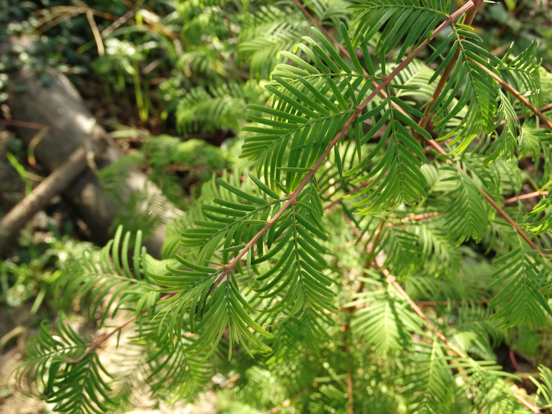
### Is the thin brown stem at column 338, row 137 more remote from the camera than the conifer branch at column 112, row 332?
Nope

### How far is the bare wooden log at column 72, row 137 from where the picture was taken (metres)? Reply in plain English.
The distance between the lens and the bare wooden log at column 72, row 137 is 0.896 m.

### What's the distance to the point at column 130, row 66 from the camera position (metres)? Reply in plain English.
The distance from the camera to the point at column 130, row 66 comes out to 1.036 m.

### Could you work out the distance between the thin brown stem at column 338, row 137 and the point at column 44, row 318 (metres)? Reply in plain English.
The estimated distance from the point at column 44, row 318 to the thin brown stem at column 338, row 137 is 0.815 m.

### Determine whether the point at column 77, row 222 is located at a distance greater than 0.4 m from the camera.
Yep

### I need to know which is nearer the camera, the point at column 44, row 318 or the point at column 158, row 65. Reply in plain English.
The point at column 44, row 318 and the point at column 158, row 65 differ in depth, and the closer of them is the point at column 44, row 318.

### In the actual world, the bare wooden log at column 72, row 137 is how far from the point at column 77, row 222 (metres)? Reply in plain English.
The bare wooden log at column 72, row 137 and the point at column 77, row 222 sit about 0.188 m from each other.

